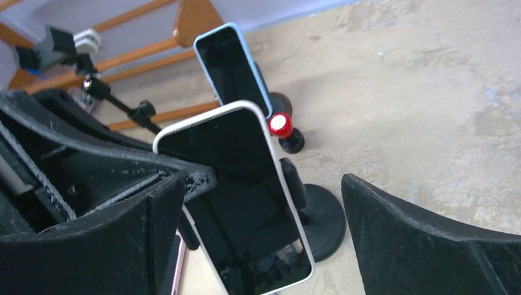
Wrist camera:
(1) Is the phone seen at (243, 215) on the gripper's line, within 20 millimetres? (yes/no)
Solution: no
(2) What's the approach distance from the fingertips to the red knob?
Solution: approx. 194 millimetres
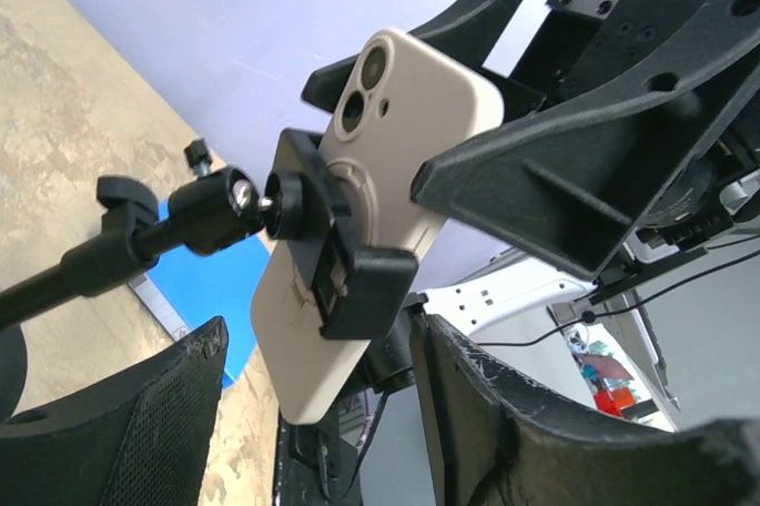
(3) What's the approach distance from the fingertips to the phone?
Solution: approx. 56 millimetres
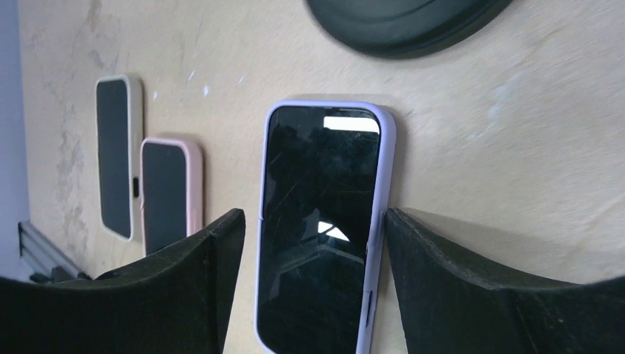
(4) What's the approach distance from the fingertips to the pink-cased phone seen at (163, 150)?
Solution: approx. 89 millimetres
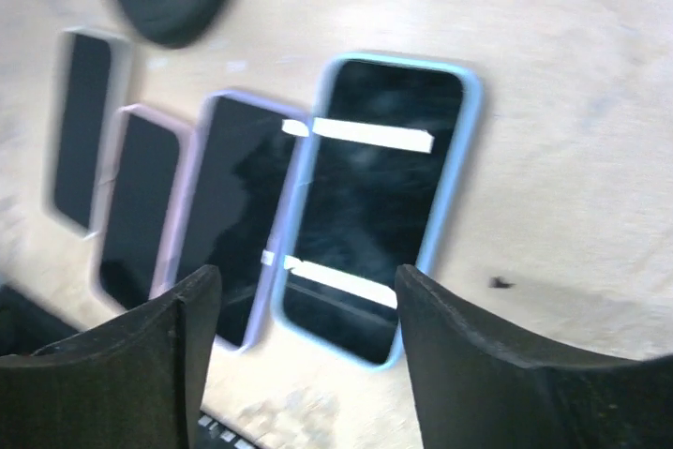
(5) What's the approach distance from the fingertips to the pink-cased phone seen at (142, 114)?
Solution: approx. 149 millimetres
